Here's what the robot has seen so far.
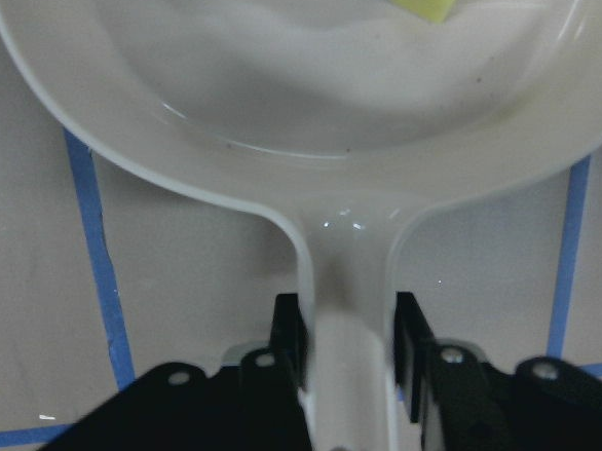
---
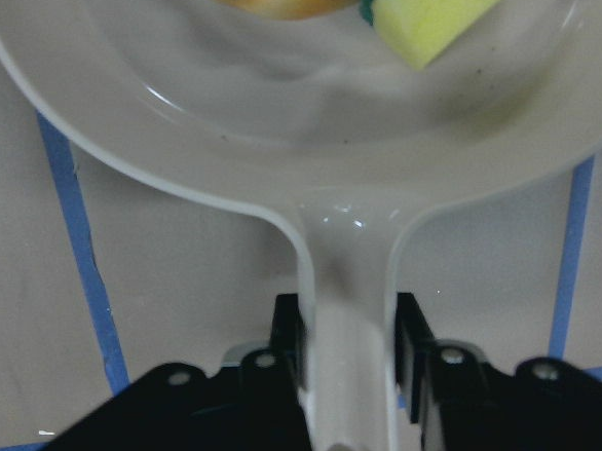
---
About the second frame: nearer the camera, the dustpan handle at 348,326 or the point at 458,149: the dustpan handle at 348,326
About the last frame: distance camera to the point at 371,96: 7.5 inches
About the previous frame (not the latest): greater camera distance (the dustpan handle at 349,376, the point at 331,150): the point at 331,150
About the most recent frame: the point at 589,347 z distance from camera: 10.2 inches
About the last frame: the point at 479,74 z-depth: 7.3 inches
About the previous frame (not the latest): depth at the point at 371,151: 7.6 inches
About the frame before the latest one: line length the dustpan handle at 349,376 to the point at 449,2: 5.3 inches
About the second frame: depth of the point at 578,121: 6.1 inches
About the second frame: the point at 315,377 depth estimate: 5.6 inches
